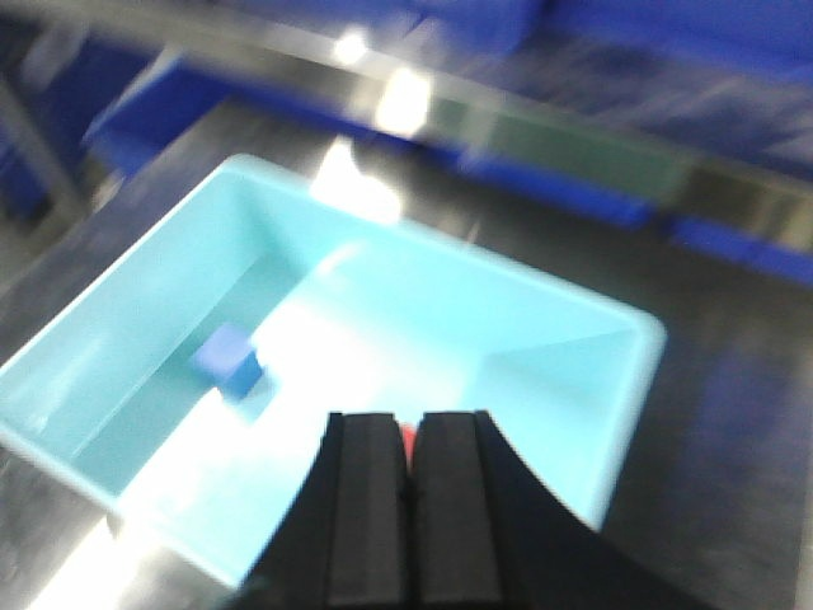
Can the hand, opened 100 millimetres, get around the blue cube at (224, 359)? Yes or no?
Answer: yes
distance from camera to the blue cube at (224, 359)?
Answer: about 427 millimetres
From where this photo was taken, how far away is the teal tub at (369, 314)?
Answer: about 492 millimetres
